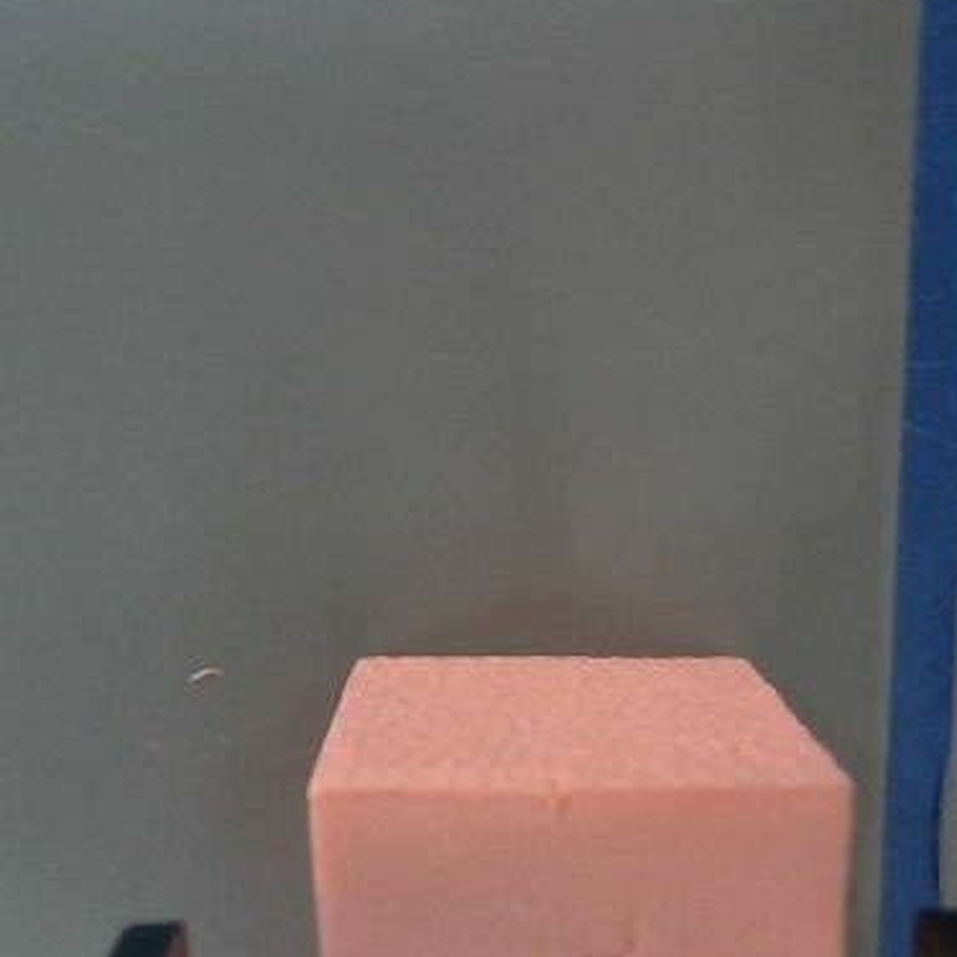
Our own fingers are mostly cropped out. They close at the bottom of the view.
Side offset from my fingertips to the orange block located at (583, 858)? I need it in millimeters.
Right 2 mm
